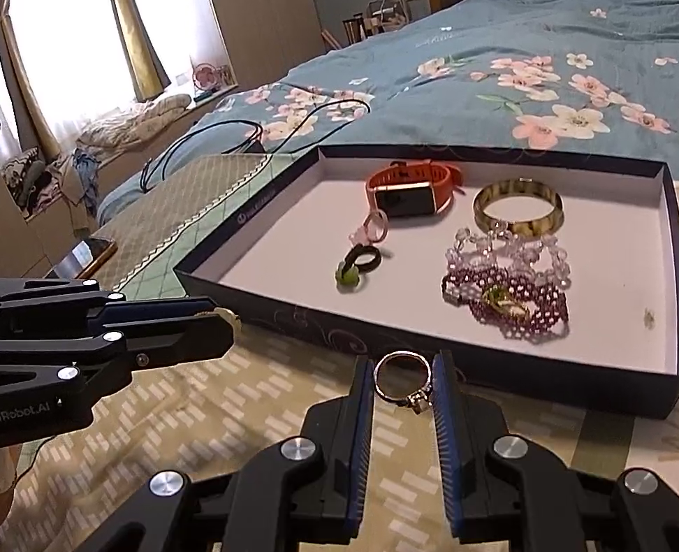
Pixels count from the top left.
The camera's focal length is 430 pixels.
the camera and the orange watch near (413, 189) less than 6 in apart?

No.

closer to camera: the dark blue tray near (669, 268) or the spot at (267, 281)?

The dark blue tray near (669, 268) is the nearer one.

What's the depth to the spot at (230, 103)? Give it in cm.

I'd estimate 114 cm.

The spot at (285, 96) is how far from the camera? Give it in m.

Around 1.08 m.

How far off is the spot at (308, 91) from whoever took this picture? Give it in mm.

That's 1082 mm.

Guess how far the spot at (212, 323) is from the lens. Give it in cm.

That's 17 cm.

